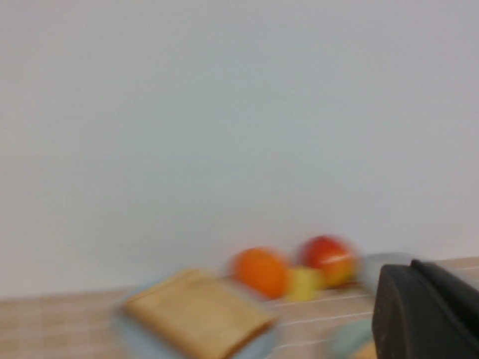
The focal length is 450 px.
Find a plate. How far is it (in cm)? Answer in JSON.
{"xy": [141, 342], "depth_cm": 48.1}
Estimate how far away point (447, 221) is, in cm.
81.0
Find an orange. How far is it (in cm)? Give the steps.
Location: (258, 267)
Opposite edges: (237, 255), (286, 284)
Size in pixels = √((286 − 237)² + (284 − 255)²) = 57 px
Real size ≈ 7.7 cm
Depth = focal length × real size / size in pixels = 450 × 7.7 / 57 = 60.8 cm
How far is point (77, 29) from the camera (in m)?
0.477
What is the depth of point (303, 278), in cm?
61.7
